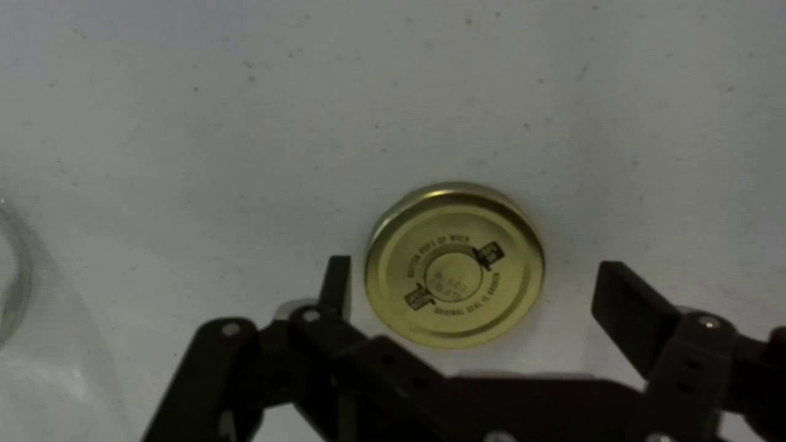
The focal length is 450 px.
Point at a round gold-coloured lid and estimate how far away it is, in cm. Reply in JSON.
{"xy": [454, 261], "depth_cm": 16.5}
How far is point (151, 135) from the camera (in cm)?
15.5
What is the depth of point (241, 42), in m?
0.143
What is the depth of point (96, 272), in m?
0.177
